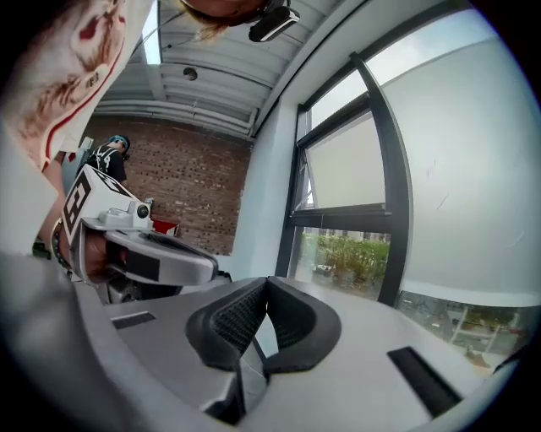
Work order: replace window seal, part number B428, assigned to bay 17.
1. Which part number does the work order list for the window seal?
B428
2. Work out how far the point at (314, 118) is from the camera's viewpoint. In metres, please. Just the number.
1.19
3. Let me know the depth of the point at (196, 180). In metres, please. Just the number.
1.90
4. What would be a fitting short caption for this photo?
Robot gripper beside a tall window
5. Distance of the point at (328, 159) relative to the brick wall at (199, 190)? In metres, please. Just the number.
1.89
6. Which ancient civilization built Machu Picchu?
The Inca
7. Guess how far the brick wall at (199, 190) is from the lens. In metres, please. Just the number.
1.91
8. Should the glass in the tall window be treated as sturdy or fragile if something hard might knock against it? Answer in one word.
Fragile
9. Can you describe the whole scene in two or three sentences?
A fisheye view shows a dark-jawed gripper in the foreground, with another pale gripper-like device held at the left. Behind them are a brick wall, a pale ceiling and tall dark-framed windows with greenery outside. A person in dark clothing is visible in the background on the left, and part of someone closer is at the left edge.
